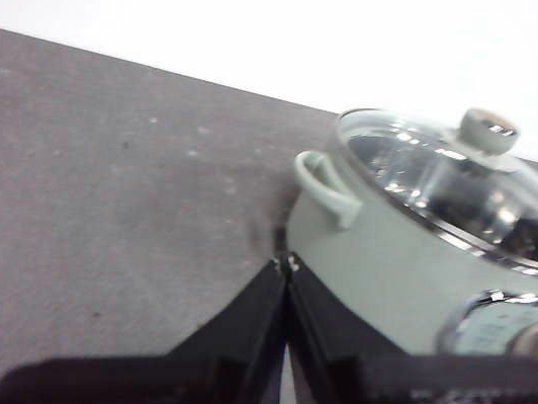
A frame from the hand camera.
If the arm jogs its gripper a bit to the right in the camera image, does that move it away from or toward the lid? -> Toward
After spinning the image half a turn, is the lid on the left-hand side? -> Yes
